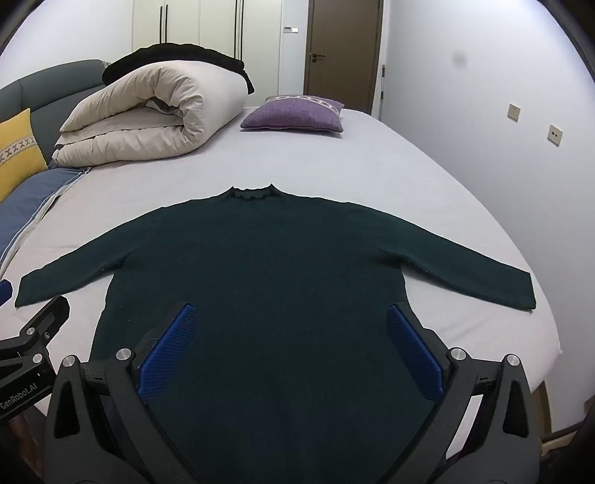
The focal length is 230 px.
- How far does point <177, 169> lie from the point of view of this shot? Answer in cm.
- 61.8 cm.
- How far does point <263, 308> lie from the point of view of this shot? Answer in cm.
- 29.7 cm.
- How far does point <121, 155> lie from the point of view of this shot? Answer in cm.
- 64.1 cm.
